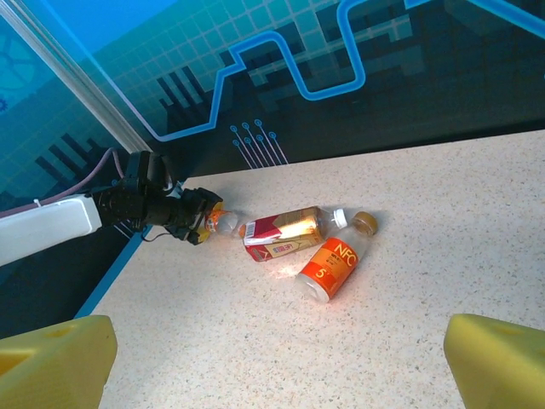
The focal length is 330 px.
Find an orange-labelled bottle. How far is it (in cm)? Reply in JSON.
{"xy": [335, 260], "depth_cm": 48.0}
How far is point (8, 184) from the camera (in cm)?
72.1
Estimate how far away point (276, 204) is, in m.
0.72
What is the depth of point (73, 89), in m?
0.84
